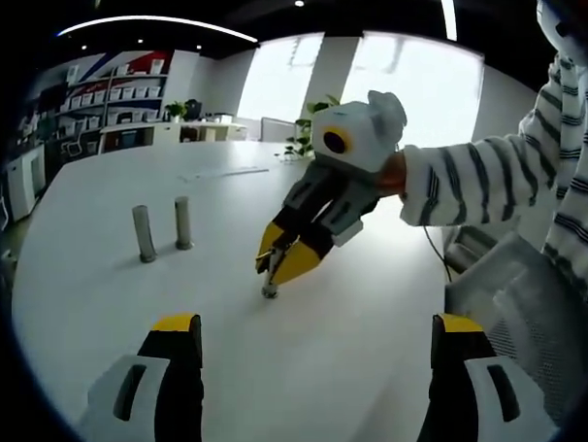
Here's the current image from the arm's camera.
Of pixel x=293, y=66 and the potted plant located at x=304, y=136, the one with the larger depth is pixel x=293, y=66.
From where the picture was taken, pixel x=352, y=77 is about 226.8 cm away.
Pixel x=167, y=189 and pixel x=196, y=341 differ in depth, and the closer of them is pixel x=196, y=341.
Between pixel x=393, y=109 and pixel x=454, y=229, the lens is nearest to pixel x=393, y=109.
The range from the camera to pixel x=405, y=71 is 181.0 cm.
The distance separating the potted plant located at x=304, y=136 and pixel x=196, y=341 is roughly 95.7 cm.
